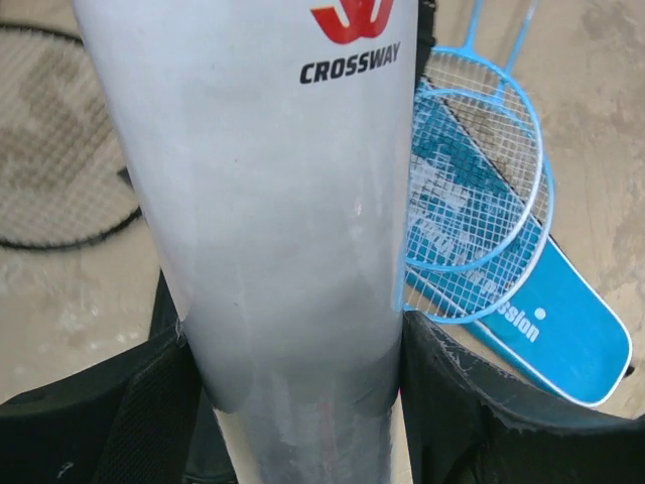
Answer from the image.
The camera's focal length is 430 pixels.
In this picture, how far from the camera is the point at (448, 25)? 48.1 cm from the camera.
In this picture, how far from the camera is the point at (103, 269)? 36.2 cm from the camera.
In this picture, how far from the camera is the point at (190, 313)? 10.1 cm from the camera.
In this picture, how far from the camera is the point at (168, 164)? 7.8 cm from the camera.
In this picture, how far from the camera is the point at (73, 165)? 37.3 cm from the camera.
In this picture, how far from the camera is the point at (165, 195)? 8.2 cm from the camera.
